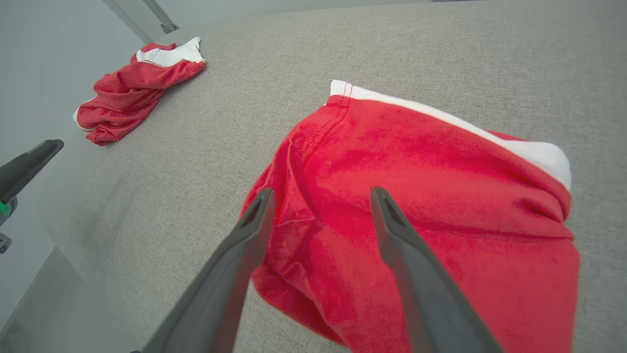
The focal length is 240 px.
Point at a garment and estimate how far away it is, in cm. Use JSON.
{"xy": [129, 89], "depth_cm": 30.8}
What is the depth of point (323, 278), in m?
0.159
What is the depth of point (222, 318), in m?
0.060
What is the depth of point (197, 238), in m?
0.217
